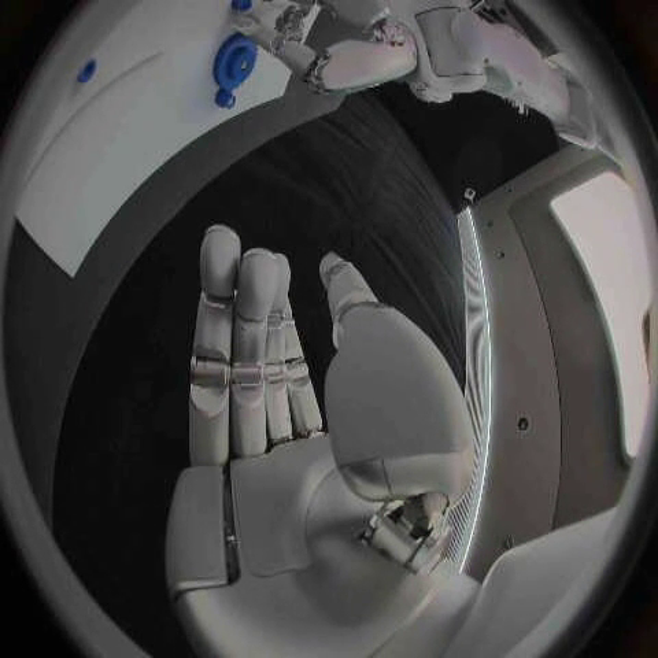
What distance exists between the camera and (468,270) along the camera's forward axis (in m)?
2.027

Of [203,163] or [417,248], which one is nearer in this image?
[203,163]

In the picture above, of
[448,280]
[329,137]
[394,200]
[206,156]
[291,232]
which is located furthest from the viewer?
[448,280]

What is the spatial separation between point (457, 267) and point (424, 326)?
1.416 metres

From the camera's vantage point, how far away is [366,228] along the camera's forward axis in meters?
0.949

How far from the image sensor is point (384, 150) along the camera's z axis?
1.290 metres

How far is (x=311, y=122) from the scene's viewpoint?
2.816ft

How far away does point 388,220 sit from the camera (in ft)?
3.591

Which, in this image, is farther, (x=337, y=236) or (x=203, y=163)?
(x=337, y=236)

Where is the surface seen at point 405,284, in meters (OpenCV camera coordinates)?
(0.513, -0.219, 1.076)

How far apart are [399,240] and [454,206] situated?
102.01 inches

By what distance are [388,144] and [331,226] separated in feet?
4.369

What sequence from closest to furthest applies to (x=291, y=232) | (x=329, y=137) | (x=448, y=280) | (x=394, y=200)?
(x=291, y=232) < (x=329, y=137) < (x=394, y=200) < (x=448, y=280)

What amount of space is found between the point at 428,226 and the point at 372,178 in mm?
810

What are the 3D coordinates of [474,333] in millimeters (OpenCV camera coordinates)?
(1706, 56, 1645)

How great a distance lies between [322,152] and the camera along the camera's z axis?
86.1cm

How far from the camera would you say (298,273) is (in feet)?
2.198

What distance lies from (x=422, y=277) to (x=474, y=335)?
1.098 metres

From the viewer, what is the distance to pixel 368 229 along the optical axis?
3.130 feet

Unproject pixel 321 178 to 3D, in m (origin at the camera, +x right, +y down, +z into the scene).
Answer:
(-0.011, -0.612, 0.823)

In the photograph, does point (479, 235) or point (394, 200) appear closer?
point (394, 200)

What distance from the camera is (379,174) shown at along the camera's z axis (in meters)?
1.142

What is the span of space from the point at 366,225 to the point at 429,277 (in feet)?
2.403
